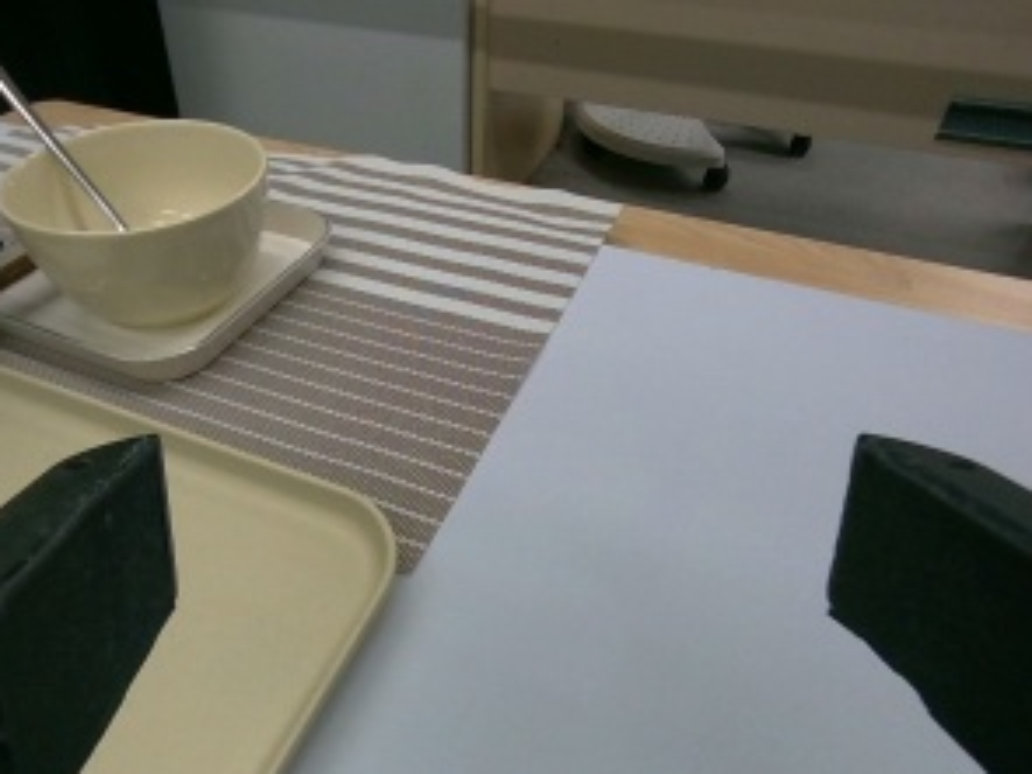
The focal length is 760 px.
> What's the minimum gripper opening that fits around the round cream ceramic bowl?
0.103 m
